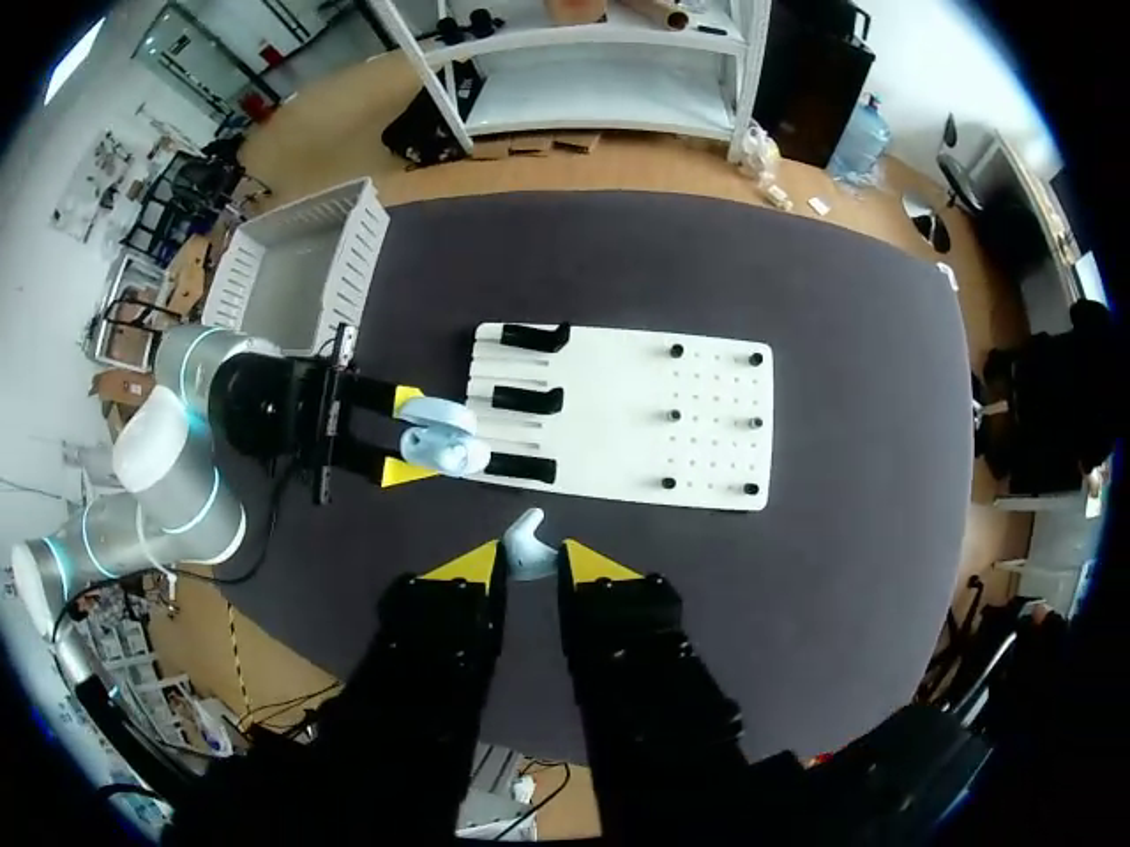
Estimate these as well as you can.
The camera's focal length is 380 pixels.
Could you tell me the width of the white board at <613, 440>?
Approx. 15.8 cm.
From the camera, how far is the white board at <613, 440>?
Approx. 33.3 cm.
